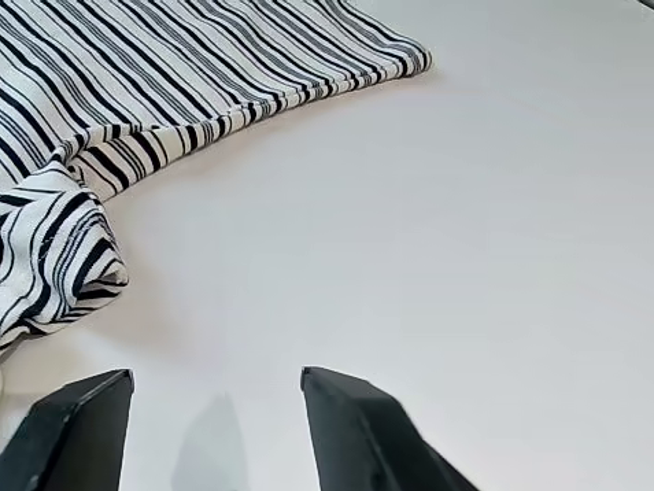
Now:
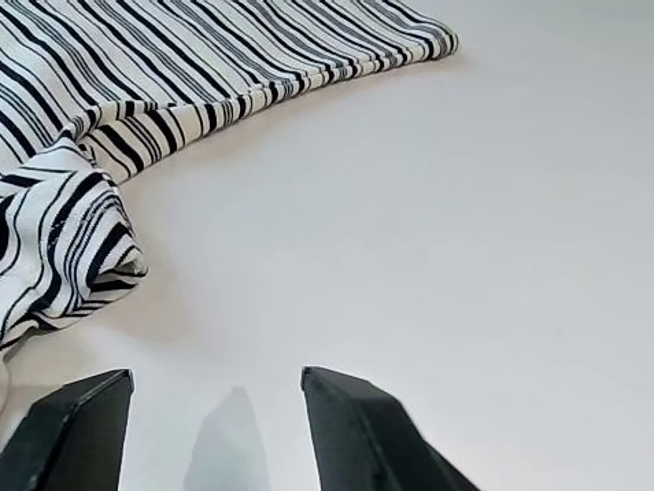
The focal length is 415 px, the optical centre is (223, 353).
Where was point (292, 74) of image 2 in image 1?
[270, 95]
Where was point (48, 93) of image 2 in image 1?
[42, 117]
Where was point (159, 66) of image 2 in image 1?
[146, 89]
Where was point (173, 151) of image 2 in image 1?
[156, 169]
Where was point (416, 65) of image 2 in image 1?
[390, 82]
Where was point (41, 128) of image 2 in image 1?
[35, 150]
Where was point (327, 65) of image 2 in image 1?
[303, 85]
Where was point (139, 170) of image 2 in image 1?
[124, 188]
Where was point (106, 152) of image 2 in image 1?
[94, 172]
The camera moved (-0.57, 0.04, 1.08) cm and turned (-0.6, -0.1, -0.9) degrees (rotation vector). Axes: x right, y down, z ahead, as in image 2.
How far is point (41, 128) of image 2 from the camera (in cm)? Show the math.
In image 1: (35, 150)
Lens distortion: small
Corrected for the turn = (35, 150) rotated by (0.6, 0.1, 0.9) degrees = (38, 142)
Disparity in y = 142 - 128 = 14 px
Pixels from centre = 142 - 353 = -211 px
Depth = (focal length * move down - pixels from centre * move ahead) / disparity = (415 * 0.04 - (-211) * 1.08) / 14 = (16.6 - (-227.88)) / 14 = 244.48 / 14 = 17.5 cm
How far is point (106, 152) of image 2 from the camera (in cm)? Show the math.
In image 1: (94, 172)
Lens distortion: small
Corrected for the turn = (94, 172) rotated by (0.6, 0.1, 0.9) degrees = (97, 165)
Disparity in y = 165 - 152 = 13 px
Pixels from centre = 165 - 353 = -188 px
Depth = (focal length * move down - pixels from centre * move ahead) / disparity = (415 * 0.04 - (-188) * 1.08) / 13 = (16.6 - (-203.04)) / 13 = 219.64 / 13 = 16.9 cm
